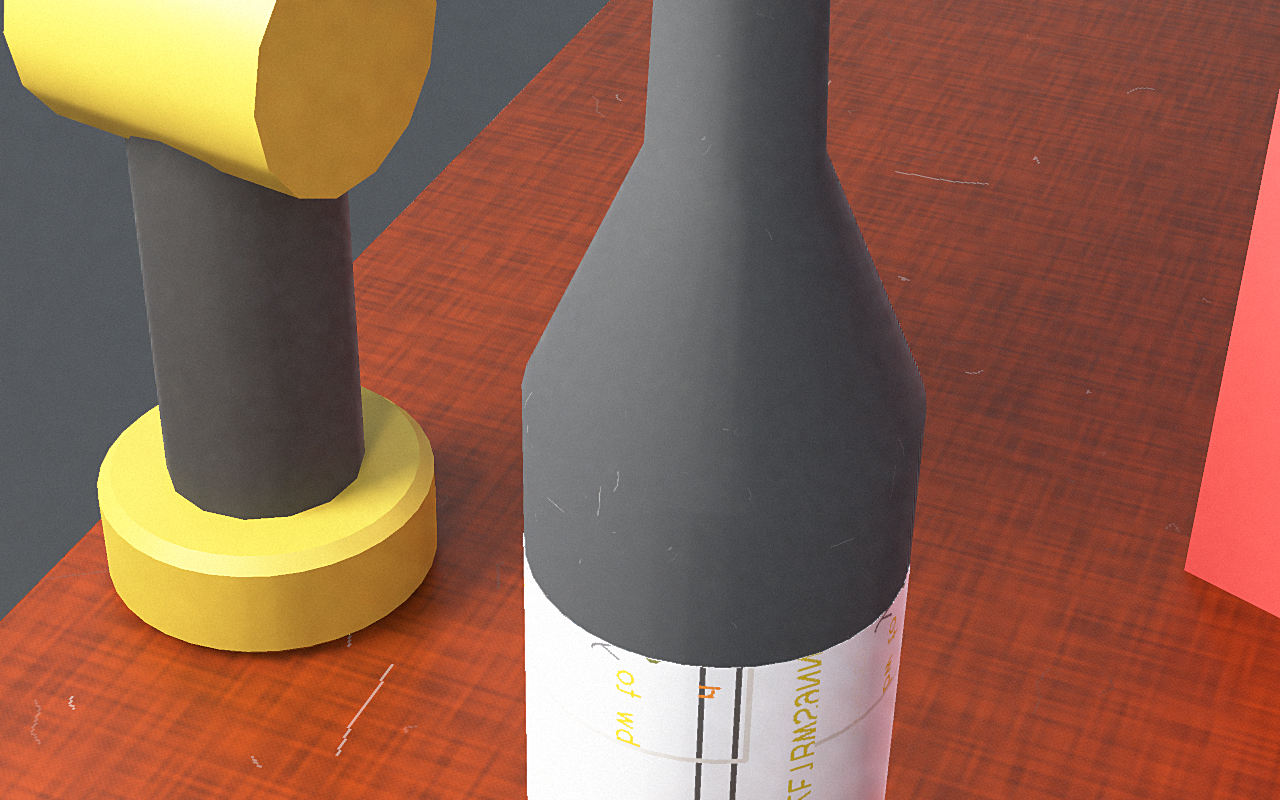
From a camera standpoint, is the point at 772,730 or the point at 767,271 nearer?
the point at 767,271

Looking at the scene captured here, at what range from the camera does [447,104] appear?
2653 millimetres

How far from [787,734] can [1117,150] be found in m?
0.509

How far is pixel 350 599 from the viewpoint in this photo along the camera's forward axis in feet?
2.107

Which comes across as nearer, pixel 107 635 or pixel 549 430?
pixel 549 430

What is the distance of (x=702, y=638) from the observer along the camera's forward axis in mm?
419

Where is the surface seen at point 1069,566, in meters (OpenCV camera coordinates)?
(0.128, 0.049, 0.685)

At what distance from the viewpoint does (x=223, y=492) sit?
637 millimetres

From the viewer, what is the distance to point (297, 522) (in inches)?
25.19

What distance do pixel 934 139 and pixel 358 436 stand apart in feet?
1.083

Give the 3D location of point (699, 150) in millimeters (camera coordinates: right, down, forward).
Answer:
(10, -42, 387)

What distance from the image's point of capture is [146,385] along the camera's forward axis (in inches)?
86.08

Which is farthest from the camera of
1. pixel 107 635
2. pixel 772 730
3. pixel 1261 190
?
pixel 107 635

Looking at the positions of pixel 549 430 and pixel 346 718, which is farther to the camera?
pixel 346 718

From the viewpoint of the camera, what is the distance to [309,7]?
1.790 feet

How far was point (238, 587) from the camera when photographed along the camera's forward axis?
0.629 metres

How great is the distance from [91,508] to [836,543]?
170.1 centimetres

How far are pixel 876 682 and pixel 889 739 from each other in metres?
0.030

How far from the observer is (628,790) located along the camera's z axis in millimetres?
446

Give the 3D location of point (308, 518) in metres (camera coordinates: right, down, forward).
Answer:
(-0.092, 0.033, 0.641)

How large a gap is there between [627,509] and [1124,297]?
438 mm

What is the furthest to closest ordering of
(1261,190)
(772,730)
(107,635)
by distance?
(107,635), (1261,190), (772,730)

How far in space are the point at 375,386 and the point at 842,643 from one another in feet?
1.154
